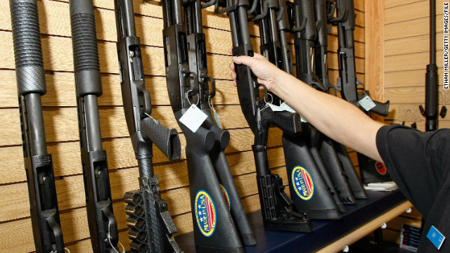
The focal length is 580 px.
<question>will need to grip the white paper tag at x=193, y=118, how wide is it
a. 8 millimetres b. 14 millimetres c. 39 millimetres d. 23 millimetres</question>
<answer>c</answer>
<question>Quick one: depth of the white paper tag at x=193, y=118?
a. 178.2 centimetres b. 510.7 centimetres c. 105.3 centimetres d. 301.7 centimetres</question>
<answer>c</answer>
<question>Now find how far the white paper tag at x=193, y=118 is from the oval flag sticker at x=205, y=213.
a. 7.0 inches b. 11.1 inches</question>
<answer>a</answer>
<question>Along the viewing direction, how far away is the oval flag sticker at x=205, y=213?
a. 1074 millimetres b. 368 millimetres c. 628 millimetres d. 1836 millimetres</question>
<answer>a</answer>
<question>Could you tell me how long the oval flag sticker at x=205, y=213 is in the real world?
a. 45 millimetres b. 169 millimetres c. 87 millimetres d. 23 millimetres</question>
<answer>c</answer>
